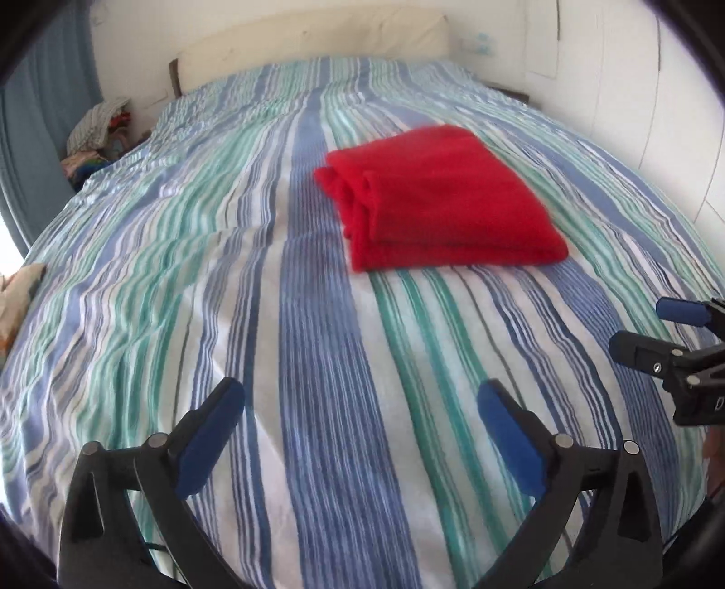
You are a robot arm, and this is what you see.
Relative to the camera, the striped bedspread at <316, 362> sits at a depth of 159 millimeters.
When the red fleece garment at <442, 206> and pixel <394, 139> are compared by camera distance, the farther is pixel <394, 139>.
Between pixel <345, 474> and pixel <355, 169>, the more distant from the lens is pixel <355, 169>.
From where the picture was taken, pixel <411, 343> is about 163 millimeters away.
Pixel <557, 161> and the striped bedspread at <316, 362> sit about 473 millimeters from each other.
